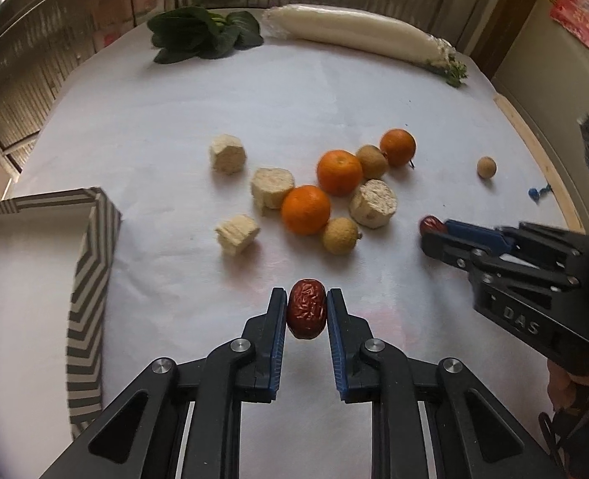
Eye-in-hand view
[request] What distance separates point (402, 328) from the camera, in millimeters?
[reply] 151 mm
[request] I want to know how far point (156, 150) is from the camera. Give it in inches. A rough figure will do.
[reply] 8 in
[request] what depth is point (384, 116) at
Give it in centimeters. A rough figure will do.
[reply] 24 cm
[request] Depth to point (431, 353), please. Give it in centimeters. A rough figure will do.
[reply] 14 cm
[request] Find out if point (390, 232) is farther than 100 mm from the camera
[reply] Yes
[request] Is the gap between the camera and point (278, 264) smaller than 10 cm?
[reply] No
